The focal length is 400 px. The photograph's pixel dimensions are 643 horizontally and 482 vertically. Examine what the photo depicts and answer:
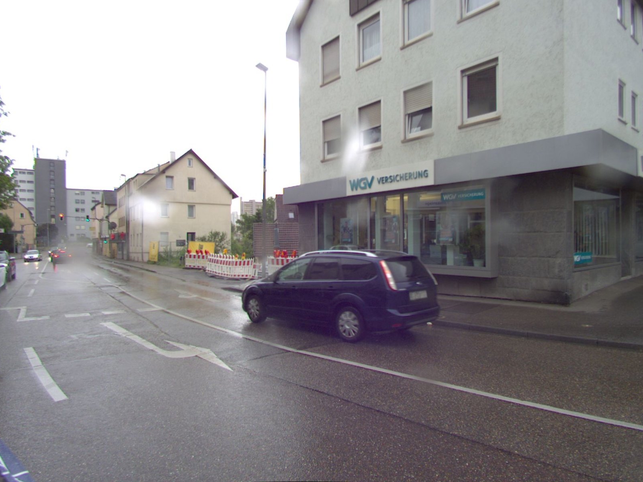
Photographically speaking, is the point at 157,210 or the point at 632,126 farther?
the point at 157,210

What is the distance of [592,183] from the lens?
11012 millimetres

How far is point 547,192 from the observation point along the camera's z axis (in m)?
9.19

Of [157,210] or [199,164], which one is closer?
[157,210]

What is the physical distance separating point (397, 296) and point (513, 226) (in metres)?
5.19

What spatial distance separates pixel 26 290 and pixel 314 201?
1218cm

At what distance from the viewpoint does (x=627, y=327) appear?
7052mm

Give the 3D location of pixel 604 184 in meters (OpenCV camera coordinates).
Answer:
(7.56, -1.48, 11.05)

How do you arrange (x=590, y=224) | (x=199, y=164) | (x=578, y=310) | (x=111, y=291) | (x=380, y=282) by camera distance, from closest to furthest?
(x=380, y=282) < (x=578, y=310) < (x=590, y=224) < (x=111, y=291) < (x=199, y=164)

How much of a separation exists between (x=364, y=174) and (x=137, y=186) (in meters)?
36.5

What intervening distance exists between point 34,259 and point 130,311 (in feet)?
181

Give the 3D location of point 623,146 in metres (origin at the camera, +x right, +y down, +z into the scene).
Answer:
(6.44, -1.97, 8.82)

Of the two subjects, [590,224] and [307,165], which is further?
[307,165]

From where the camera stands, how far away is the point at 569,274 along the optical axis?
8936 mm

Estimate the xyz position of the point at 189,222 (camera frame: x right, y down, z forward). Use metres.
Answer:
(-14.18, -1.93, 42.51)

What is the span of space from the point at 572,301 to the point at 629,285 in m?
3.21

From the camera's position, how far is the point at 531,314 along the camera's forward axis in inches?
338

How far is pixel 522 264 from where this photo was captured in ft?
31.7

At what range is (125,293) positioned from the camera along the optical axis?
14316mm

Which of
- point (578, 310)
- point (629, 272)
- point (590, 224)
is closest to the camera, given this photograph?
point (578, 310)

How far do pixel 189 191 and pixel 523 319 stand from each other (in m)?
38.8

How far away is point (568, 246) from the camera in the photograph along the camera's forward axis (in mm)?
8978

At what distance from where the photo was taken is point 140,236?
41481 millimetres
